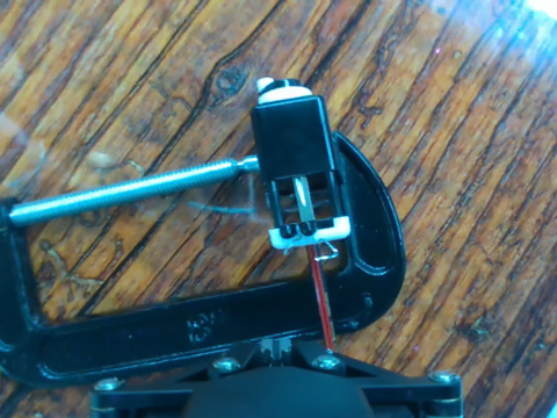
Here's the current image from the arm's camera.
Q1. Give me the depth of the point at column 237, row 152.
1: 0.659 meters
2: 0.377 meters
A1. 2

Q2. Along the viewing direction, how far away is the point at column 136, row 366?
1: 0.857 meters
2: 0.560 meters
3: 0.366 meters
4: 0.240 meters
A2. 3

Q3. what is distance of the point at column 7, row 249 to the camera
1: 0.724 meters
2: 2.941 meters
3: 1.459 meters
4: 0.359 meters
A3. 4

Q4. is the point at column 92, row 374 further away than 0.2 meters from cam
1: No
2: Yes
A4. 2

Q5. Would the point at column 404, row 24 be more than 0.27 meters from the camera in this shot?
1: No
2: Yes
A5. 2

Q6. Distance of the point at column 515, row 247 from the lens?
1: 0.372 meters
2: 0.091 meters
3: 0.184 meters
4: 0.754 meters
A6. 1

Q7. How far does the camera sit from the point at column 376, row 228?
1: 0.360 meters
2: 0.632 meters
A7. 1

